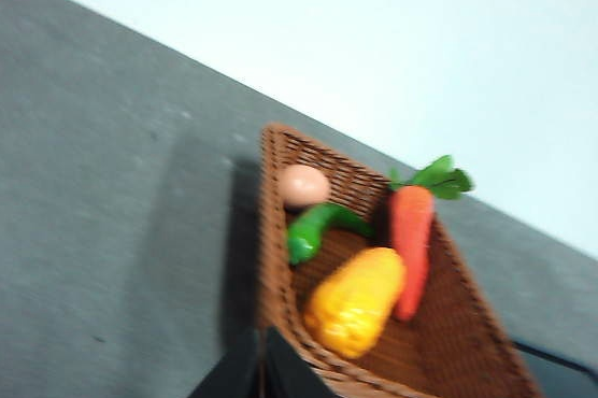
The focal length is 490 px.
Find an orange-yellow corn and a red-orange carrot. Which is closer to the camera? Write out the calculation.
Orange-yellow corn: at (351, 306), depth ≈ 29.1 cm
Red-orange carrot: at (412, 207), depth ≈ 44.7 cm
Comparison: 29.1 < 44.7
Closer: orange-yellow corn
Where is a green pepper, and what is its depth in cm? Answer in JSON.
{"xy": [304, 232], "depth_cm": 36.4}
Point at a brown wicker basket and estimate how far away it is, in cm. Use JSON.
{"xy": [443, 384], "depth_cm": 34.3}
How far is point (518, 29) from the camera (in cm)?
70.5
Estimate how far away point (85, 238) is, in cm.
30.8
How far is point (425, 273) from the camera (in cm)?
42.4
